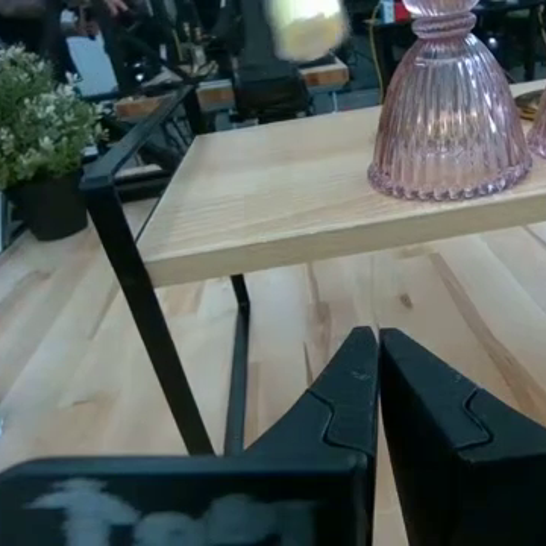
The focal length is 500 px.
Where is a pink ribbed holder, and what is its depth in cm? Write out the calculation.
Pixel: (451, 143)
Opposite edges: (385, 100), (513, 100)
Apparent size = 513 - 385 = 128 px
Real size ~ 4.9 cm
Depth = focal length * real size / apparent size = 500 * 4.9 / 128 = 19.1 cm
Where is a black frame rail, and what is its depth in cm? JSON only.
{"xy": [96, 187], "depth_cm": 16.3}
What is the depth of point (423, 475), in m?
0.074
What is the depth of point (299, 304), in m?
0.413
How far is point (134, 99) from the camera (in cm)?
156.7
